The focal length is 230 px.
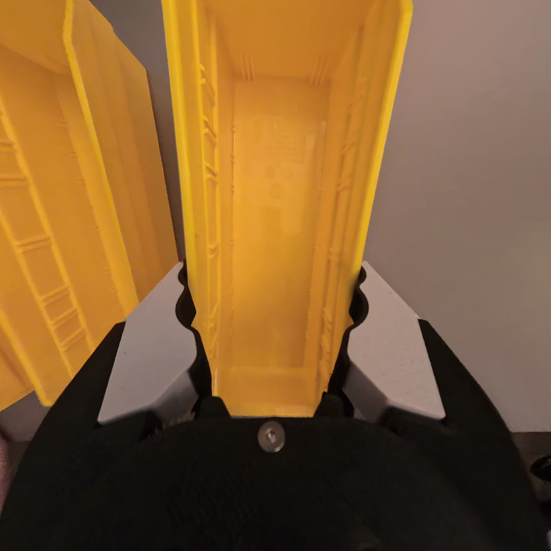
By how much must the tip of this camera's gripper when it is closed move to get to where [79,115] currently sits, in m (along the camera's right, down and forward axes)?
(-0.171, -0.127, 0.050)

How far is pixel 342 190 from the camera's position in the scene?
146 millimetres

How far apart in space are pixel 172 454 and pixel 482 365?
40.2 centimetres

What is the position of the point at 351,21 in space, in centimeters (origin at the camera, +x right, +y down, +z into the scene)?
(4.1, -13.8, 12.6)

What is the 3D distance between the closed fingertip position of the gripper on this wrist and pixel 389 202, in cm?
15.1

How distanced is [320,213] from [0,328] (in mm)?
303

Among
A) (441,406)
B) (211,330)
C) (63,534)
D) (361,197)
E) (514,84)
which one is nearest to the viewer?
(63,534)

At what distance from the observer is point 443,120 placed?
0.20 metres

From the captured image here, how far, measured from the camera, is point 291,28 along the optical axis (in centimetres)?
13.4

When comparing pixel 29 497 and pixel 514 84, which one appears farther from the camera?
pixel 514 84

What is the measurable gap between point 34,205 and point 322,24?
0.24m

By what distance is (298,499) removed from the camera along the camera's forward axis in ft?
0.14

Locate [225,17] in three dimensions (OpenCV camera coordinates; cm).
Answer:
(-2.8, -14.3, 12.8)

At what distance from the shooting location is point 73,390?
0.06 m

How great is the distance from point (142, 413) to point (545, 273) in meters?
0.39

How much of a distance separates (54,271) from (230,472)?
242 millimetres

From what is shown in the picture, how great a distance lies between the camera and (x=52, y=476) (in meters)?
0.05

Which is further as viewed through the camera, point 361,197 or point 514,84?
point 514,84

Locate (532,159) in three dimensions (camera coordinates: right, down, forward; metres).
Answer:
(0.238, -0.107, 0.215)

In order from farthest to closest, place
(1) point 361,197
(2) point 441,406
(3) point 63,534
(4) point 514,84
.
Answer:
(4) point 514,84
(1) point 361,197
(2) point 441,406
(3) point 63,534

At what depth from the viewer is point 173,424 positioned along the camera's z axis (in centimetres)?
6.6

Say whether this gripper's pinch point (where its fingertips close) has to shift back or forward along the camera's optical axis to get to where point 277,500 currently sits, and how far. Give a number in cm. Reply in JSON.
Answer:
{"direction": "back", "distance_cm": 11.2}

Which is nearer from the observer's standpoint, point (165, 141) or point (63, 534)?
point (63, 534)

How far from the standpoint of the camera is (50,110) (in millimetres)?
189

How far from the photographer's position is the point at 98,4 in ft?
0.58

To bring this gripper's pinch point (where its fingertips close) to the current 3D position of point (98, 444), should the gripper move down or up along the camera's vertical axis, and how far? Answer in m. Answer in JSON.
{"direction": "down", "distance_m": 0.052}

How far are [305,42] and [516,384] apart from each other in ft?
1.52
